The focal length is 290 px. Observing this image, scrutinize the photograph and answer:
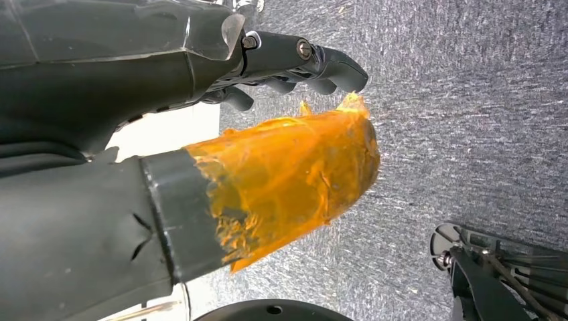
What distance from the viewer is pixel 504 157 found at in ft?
1.564

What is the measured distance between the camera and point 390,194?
0.655m

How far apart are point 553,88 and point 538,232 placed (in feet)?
0.724

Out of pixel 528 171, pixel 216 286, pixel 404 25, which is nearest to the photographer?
pixel 528 171

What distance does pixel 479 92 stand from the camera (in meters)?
0.508

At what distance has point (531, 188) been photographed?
0.449 meters

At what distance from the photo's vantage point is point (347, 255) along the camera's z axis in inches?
29.97

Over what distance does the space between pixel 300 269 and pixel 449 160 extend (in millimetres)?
572

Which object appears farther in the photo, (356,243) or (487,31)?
(356,243)

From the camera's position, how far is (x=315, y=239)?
0.862 m

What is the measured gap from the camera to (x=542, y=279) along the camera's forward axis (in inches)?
16.69

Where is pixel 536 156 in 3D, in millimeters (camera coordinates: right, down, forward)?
(390, -10, 445)

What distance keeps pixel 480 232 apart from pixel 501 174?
106 millimetres

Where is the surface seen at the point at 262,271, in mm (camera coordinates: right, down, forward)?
(-89, 412, 1091)

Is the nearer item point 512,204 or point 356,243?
point 512,204

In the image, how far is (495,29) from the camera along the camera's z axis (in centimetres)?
48.9

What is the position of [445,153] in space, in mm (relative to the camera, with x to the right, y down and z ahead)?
(309, -19, 554)

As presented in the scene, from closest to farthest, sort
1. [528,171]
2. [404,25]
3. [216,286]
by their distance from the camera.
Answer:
[528,171] < [404,25] < [216,286]

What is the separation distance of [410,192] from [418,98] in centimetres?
19.7

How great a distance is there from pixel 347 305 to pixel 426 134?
488 millimetres

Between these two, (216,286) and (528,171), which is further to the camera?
(216,286)

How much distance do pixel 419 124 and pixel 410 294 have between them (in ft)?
1.195

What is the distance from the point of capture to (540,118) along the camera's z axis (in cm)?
44.1
